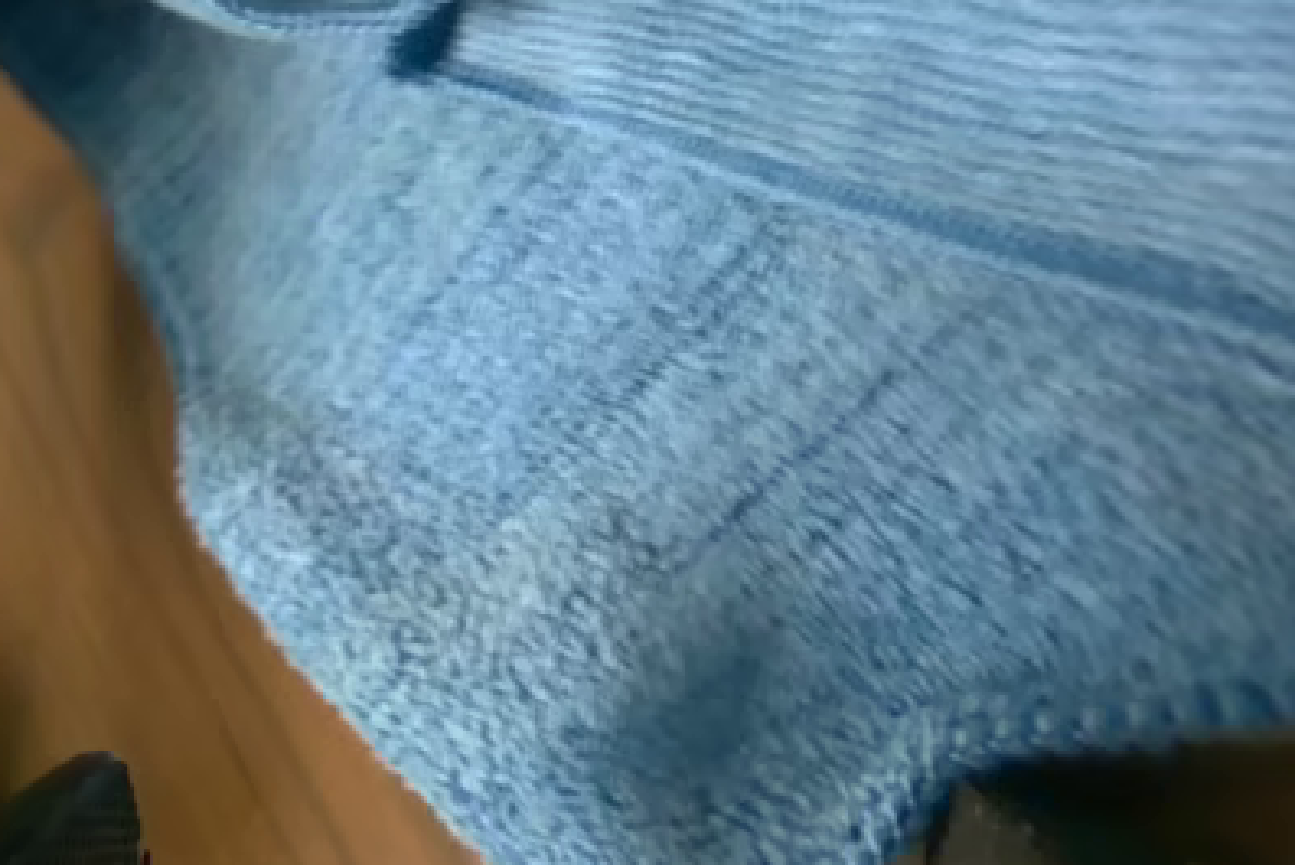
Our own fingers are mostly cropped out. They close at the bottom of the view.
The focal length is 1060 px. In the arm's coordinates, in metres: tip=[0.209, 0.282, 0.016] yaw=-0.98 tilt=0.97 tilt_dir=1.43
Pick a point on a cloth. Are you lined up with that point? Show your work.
Cloth: pixel (846, 269)
Spot straight below the gripper: (663, 808)
Offset right in the picture ≈ 0.021 m
Offset up in the picture ≈ 0.052 m
Picture right, in the arm's axes = (cos(yaw), sin(yaw)) = (cos(-0.98), sin(-0.98)) = (0.557, -0.830)
Picture up, in the arm's axes = (-sin(yaw), cos(yaw)) = (0.830, 0.557)
Move = offset right × picture right + offset up × picture up = 0.021 × (0.557, -0.830) + 0.052 × (0.830, 0.557) = (0.055, 0.012) m
Goal = tip + move = (0.209, 0.282) + (0.055, 0.012) = (0.264, 0.294) m
Length of the move = √(0.055² + 0.012²) = 0.056 m
Lined up (within 0.02 m)? 0.056 ≥ 0.02, so no
